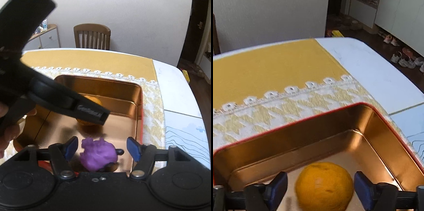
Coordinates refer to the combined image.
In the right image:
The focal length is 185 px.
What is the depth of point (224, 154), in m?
0.158
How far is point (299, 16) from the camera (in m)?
0.979
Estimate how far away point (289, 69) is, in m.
0.332
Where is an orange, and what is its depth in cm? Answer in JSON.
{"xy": [324, 189], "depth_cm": 14.2}
